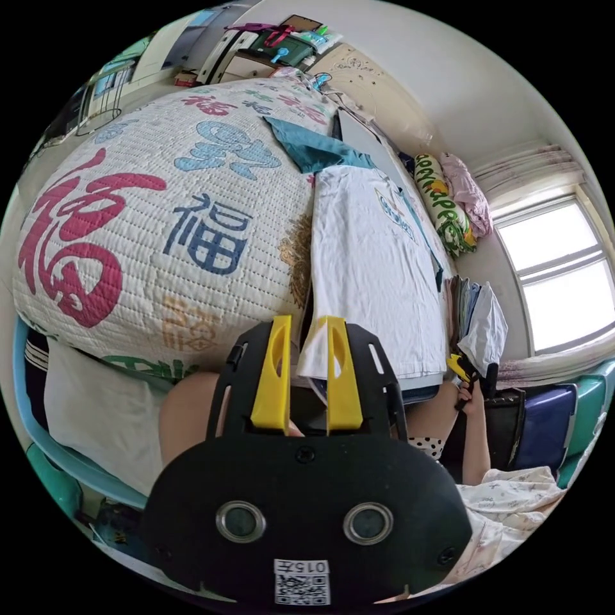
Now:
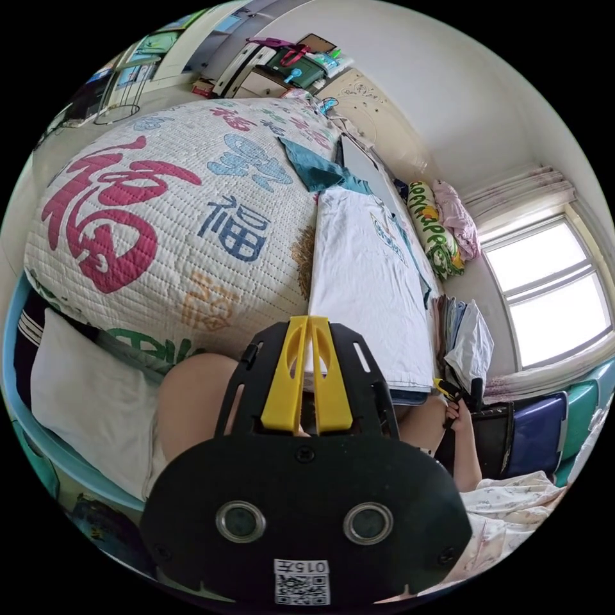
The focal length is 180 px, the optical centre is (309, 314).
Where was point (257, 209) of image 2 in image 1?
[236, 204]
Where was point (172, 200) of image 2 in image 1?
[131, 217]
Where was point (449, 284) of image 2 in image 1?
[461, 261]
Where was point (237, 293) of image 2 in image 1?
[217, 313]
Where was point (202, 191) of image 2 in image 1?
[167, 196]
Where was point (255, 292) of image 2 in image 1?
[237, 309]
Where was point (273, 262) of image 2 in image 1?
[257, 269]
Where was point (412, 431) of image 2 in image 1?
[422, 420]
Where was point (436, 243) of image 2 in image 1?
[447, 219]
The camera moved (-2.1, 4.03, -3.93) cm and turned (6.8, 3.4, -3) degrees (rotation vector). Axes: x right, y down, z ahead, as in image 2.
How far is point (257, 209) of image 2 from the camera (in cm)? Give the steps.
Same point in image 1: (236, 204)
Lens distortion: too large to triangulate
Estimated depth ≈ 25.4 cm
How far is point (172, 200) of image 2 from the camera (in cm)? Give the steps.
Same point in image 1: (131, 217)
Lens distortion: too large to triangulate
Estimated depth ≈ 15.4 cm
